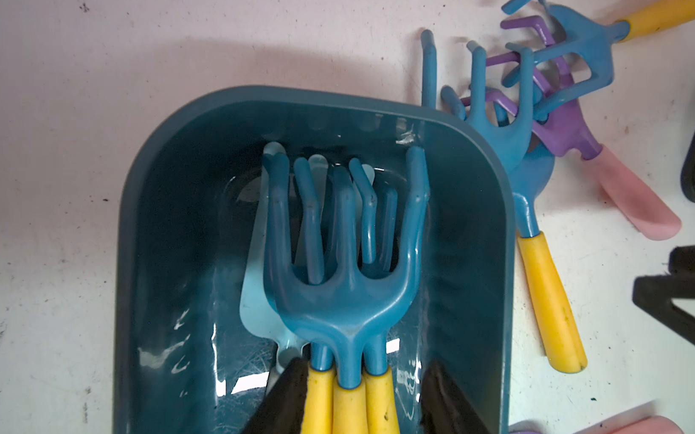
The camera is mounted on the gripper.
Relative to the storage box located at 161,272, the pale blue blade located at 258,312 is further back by 48 millimeters.
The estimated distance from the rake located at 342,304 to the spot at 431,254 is 79 millimeters.
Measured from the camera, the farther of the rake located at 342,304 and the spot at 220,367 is the spot at 220,367.
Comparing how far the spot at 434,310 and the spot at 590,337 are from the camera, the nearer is the spot at 434,310.
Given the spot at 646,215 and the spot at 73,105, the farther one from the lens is the spot at 646,215.
